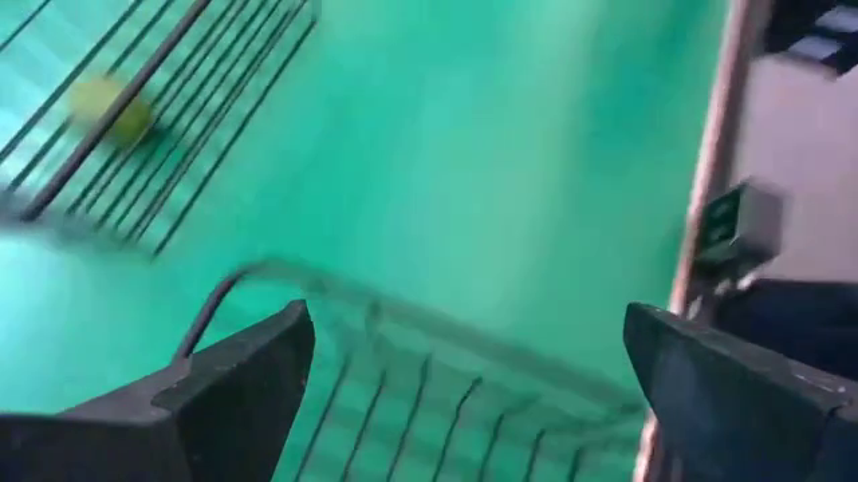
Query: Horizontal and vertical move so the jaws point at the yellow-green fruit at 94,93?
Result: 9.6 inches left / 2.1 inches up
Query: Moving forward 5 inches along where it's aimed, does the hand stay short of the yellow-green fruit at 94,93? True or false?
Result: True
